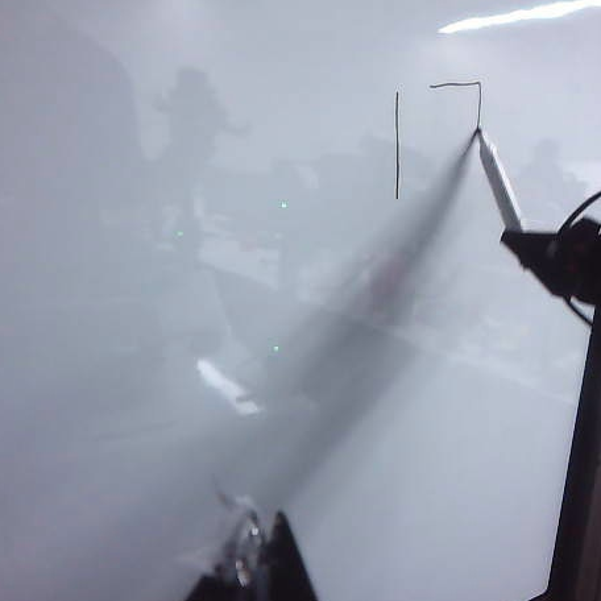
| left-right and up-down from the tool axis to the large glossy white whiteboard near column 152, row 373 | left 11.1 cm, then down 17.1 cm |
